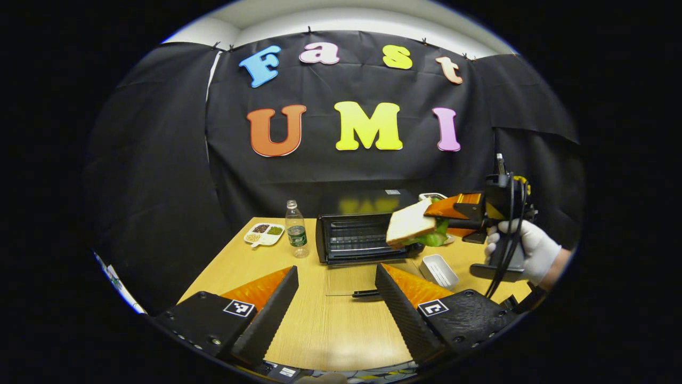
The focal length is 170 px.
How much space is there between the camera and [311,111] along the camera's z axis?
73.0 centimetres

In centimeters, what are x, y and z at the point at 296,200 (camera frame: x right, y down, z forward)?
(-21.6, 2.1, 84.7)

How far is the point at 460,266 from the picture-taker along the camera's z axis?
0.395 m

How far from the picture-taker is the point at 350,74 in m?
0.665

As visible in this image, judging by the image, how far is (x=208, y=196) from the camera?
70.3 centimetres

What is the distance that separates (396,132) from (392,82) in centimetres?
33.8

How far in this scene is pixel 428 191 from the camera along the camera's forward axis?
843 millimetres

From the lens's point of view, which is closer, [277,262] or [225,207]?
[277,262]

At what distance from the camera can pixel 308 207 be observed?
0.862 metres

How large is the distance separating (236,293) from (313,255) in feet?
1.538

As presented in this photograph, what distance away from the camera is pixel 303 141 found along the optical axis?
0.774m

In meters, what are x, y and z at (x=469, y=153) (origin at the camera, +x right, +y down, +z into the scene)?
(0.792, -0.297, 0.774)

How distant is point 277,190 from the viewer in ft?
2.714

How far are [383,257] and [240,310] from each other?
47.5 cm

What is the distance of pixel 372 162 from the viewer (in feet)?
2.680

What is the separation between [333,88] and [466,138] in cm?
82.6

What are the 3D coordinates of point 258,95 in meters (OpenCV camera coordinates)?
(-0.421, -0.599, 0.662)

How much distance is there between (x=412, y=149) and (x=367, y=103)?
14.07 inches

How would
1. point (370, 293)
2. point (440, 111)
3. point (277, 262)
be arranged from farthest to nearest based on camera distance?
point (440, 111) > point (277, 262) > point (370, 293)

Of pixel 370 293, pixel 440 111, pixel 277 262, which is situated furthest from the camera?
pixel 440 111

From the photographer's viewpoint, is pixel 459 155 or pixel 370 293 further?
pixel 459 155

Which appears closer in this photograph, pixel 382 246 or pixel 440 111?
pixel 382 246

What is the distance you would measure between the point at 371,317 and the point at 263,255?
41.3 cm
